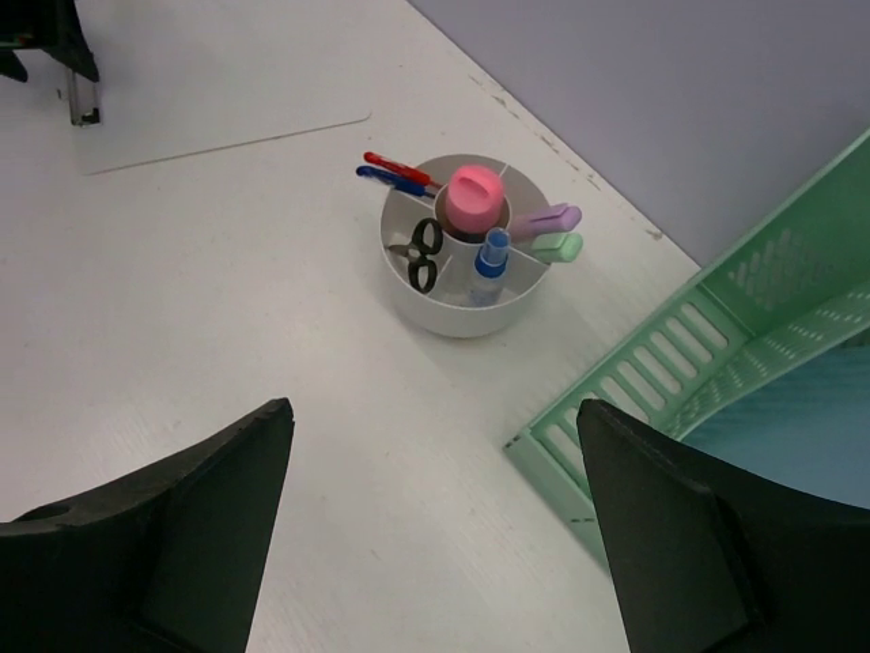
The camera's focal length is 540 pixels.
(1) In this wrist-cam shot, is the green rack @ [783, 298] on the left or the right side of the fingers? Reply in plain English.
Solution: With respect to the fingers, the green rack @ [783, 298] is located on the right.
(2) what is distance of the green rack @ [783, 298] to the camera
Reply in plain English.
Solution: The distance from the camera to the green rack @ [783, 298] is 45.4 centimetres.
